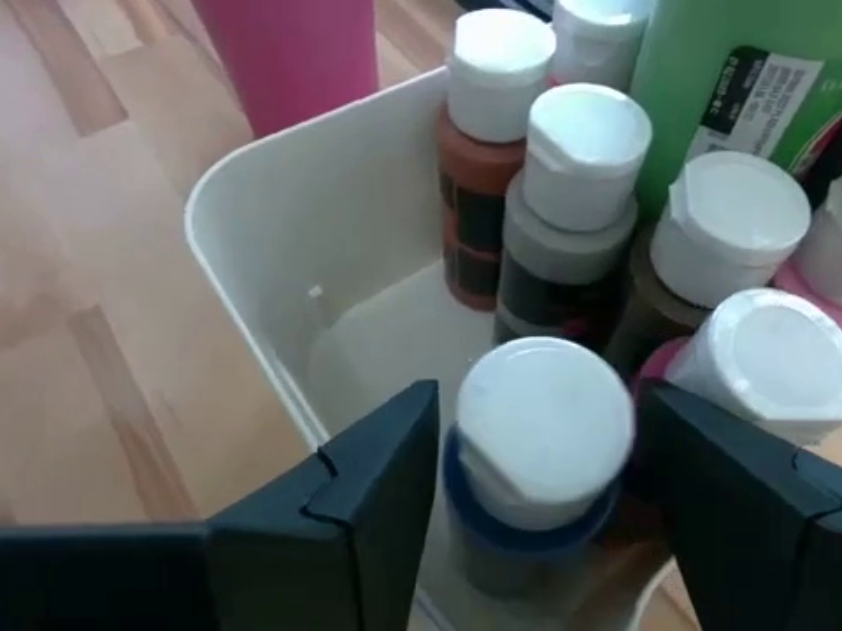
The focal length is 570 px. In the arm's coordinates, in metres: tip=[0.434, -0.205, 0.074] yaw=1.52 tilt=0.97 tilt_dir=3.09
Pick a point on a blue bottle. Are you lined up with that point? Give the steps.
Blue bottle: pixel (532, 460)
Spot straight below the gripper: (551, 407)
Error right in the picture ≈ -0.005 m
Error up in the picture ≈ -0.017 m
Picture right, in the arm's axes = (cos(yaw), sin(yaw)) = (cos(1.52), sin(1.52)) = (0.051, 0.999)
Picture up, in the arm's axes = (-sin(yaw), cos(yaw)) = (-0.999, 0.051)
Move = error right * picture right + error up * picture up = -0.005 * (0.051, 0.999) + (-0.017) * (-0.999, 0.051) = (0.017, -0.006) m
New position = tip + move = (0.434, -0.205) + (0.017, -0.006) = (0.451, -0.211) m
Length of the move = sqrt(0.017^2 + (-0.006)^2) = 0.018 m
Lined up (within 0.02 m)? 0.018 < 0.02, so yes
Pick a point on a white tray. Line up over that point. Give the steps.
White tray: pixel (264, 263)
Spot straight below the gripper: (551, 407)
Error right in the picture ≈ -0.077 m
Error up in the picture ≈ 0.056 m
Picture right, in the arm's axes = (cos(yaw), sin(yaw)) = (cos(1.52), sin(1.52)) = (0.051, 0.999)
Picture up, in the arm's axes = (-sin(yaw), cos(yaw)) = (-0.999, 0.051)
Move = error right * picture right + error up * picture up = -0.077 * (0.051, 0.999) + 0.056 * (-0.999, 0.051) = (-0.060, -0.074) m
New position = tip + move = (0.434, -0.205) + (-0.060, -0.074) = (0.374, -0.279) m
Length of the move = sqrt((-0.060)^2 + (-0.074)^2) = 0.095 m
Lined up before the move (within 0.02 m)? 0.095 >= 0.02, so no
